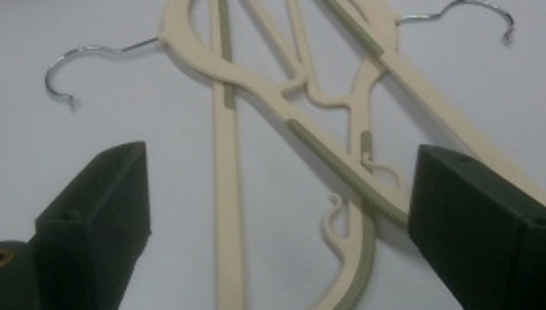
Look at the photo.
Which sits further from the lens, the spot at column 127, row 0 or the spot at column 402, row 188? The spot at column 127, row 0
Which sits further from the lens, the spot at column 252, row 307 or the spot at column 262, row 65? The spot at column 262, row 65
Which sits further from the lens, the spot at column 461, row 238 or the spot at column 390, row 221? The spot at column 390, row 221
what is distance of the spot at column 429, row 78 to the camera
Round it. 27 cm
